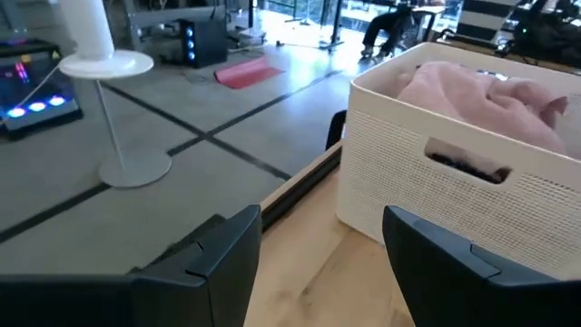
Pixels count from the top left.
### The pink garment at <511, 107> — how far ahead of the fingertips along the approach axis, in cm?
27.0 centimeters

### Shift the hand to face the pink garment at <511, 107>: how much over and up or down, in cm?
Right: 26.0 centimeters; up: 0.1 centimeters

